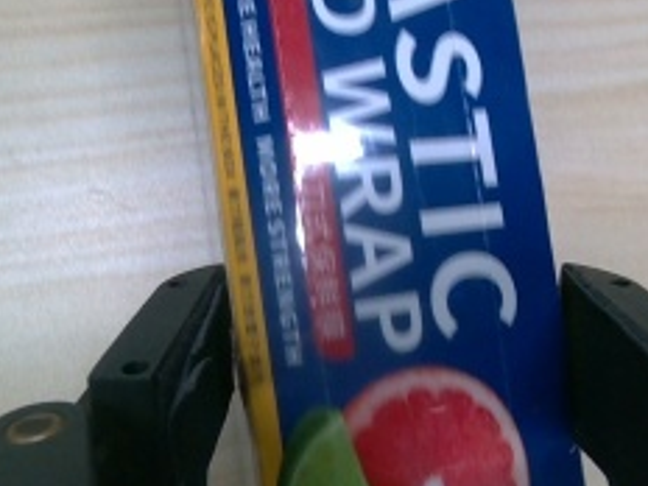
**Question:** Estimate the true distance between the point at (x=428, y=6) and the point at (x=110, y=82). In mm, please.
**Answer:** 77 millimeters

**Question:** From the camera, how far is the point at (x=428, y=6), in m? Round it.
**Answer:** 0.09 meters

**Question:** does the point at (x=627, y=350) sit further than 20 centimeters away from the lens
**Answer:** nope

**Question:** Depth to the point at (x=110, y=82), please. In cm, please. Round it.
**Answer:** 14 centimeters

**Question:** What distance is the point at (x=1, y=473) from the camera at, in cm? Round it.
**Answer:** 6 centimeters

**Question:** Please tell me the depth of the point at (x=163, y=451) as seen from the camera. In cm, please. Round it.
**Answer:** 7 centimeters

